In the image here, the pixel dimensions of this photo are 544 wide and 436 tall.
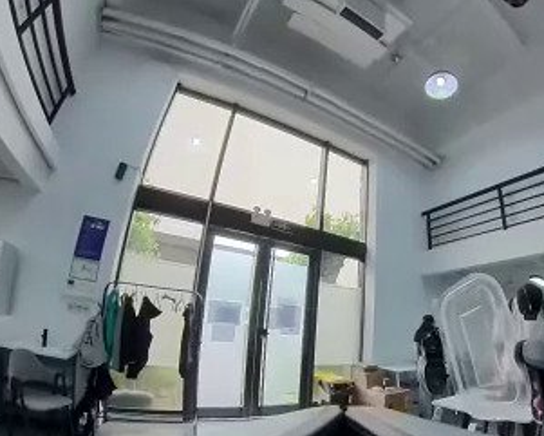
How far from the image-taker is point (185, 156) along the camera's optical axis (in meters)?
3.82

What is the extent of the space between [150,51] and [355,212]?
4.07 metres

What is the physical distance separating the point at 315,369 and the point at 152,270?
2.52m

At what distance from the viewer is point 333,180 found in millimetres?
4690

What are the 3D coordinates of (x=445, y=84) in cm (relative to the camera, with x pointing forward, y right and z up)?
(361.0, 253.9, 221.8)

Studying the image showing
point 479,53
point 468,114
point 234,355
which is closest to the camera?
point 234,355

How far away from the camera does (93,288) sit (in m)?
2.65

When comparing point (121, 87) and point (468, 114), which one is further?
point (468, 114)

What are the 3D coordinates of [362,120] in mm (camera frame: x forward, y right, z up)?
(4523, 1481, 1728)

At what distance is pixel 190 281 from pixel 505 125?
5.63 metres

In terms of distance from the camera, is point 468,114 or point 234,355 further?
point 468,114

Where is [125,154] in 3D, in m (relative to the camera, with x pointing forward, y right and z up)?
(3.231, -1.734, 0.777)

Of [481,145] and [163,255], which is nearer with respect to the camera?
[163,255]

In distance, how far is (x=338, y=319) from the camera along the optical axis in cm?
382.1

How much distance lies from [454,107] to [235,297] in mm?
5413

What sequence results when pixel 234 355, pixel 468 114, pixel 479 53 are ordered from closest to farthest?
pixel 234 355, pixel 479 53, pixel 468 114

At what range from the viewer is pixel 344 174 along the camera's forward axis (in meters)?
4.85

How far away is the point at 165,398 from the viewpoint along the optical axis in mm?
2757

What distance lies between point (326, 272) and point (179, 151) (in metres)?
2.70

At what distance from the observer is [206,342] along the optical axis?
311.9 cm

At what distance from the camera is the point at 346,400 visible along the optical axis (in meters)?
3.04

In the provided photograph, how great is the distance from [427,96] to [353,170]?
7.172 ft

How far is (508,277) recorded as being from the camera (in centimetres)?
389.8
